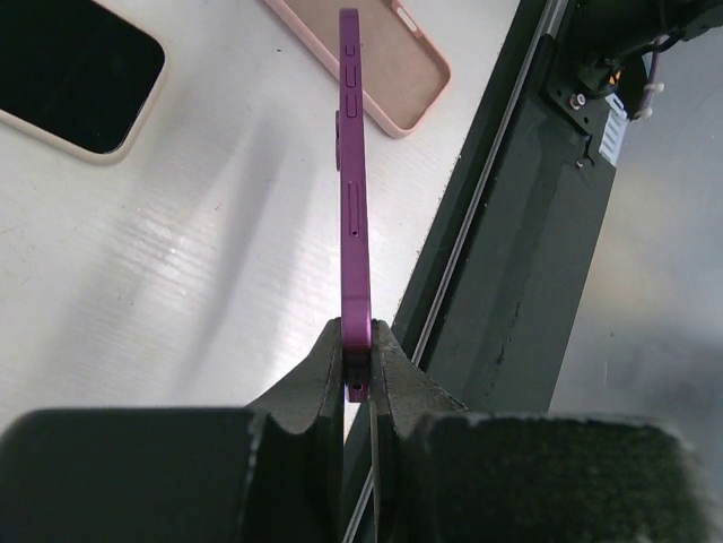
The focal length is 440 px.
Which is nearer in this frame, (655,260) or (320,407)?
(320,407)

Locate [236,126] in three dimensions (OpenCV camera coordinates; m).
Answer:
(-0.074, -0.088, 0.256)

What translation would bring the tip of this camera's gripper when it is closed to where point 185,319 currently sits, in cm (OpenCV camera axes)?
(-9.4, 0.5, 8.9)

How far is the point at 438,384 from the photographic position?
12.39 inches

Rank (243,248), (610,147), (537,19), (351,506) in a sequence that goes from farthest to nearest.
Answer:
(610,147)
(537,19)
(351,506)
(243,248)

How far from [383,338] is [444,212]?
0.736ft

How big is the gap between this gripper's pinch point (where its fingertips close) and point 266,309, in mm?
124

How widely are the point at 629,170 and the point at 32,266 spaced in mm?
491

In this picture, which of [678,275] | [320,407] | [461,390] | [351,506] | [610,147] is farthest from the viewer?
[678,275]

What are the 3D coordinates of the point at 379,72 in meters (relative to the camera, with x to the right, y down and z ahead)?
(0.010, -0.141, 0.304)

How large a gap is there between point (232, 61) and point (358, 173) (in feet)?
0.553

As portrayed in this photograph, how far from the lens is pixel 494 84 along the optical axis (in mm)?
361

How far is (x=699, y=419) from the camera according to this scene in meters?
0.479

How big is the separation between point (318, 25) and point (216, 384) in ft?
0.753

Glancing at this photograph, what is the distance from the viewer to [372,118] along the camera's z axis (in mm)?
302

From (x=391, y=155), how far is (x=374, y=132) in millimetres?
19

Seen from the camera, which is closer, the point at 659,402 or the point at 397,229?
the point at 397,229

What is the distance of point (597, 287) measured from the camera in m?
0.403

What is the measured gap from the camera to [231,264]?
0.825ft

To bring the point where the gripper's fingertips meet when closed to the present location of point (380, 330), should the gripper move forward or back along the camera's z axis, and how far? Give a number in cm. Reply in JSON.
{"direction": "back", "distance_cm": 1.8}

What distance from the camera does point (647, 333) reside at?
17.26 inches

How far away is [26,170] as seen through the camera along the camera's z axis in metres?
0.207

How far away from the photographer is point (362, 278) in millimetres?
123

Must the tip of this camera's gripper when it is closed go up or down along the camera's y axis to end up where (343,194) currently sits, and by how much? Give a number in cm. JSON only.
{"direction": "up", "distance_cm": 4.3}

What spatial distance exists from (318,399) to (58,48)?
0.227m

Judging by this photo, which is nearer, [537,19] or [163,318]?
[163,318]

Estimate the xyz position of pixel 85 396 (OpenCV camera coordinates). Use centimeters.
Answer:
(-13.6, 5.8, 21.5)
